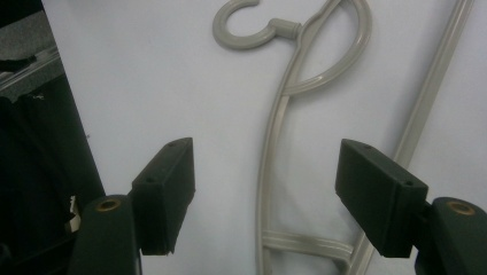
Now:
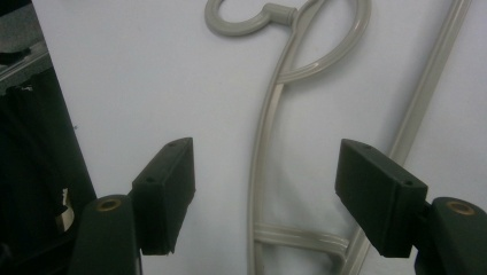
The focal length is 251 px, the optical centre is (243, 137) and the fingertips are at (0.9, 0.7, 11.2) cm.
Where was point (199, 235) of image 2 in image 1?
[206, 240]
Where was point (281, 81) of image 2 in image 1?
[287, 94]
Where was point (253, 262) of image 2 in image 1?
[262, 268]
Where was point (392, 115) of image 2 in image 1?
[393, 125]
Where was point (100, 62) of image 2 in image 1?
[111, 72]
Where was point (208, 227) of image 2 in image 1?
[216, 233]
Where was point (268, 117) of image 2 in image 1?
[275, 128]
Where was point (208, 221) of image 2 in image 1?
[216, 227]
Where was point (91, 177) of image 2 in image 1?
[102, 181]
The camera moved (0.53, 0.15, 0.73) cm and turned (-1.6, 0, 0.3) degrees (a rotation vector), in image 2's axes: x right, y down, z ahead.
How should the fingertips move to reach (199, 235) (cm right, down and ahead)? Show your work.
In image 1: (206, 240)
Lens distortion: small
Without the rotation = (206, 240) rotated by (1.6, 0, -0.3) degrees = (207, 232)
Disparity in x = 207 - 199 = 8 px, too small to triangulate
Depth by eye ≈ 15.7 cm
Right of the camera = (x - centre x) · depth / focal length = (199 - 243) · 15.7 / 251 = -2.8 cm
Down from the camera = (y - centre y) · depth / focal length = (235 - 137) · 15.7 / 251 = 6.1 cm
From the fingertips = (right, down, depth) - fingertips = (-2.8, 6.1, 15.7) - (0.9, 0.7, 11.2) = (-3.7, 5.4, 4.5) cm
Is that point where the fingertips would close? no
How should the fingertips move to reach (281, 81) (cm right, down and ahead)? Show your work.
In image 1: (287, 94)
Lens distortion: small
Without the rotation = (287, 94) rotated by (1.6, 0, -0.3) degrees = (287, 87)
Disparity in x = 287 - 281 = 6 px, too small to triangulate
Depth by eye ≈ 18.3 cm
Right of the camera = (x - centre x) · depth / focal length = (281 - 243) · 18.3 / 251 = 2.8 cm
Down from the camera = (y - centre y) · depth / focal length = (81 - 137) · 18.3 / 251 = -4.1 cm
From the fingertips = (right, down, depth) - fingertips = (2.8, -4.1, 18.3) - (0.9, 0.7, 11.2) = (1.9, -4.8, 7.1) cm
Is that point where the fingertips would close? no
